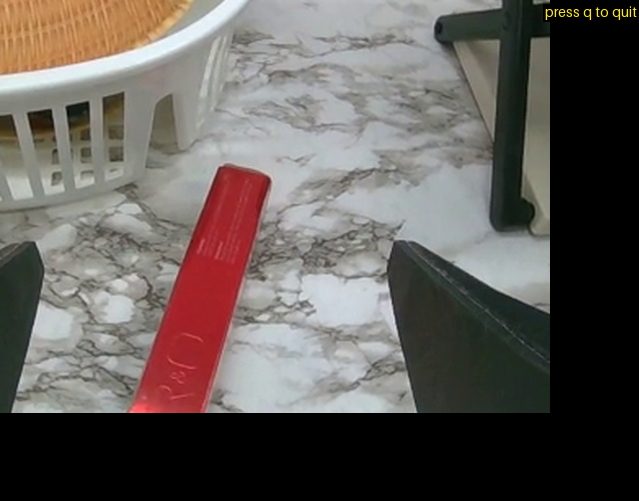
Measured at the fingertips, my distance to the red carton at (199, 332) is 245 mm.
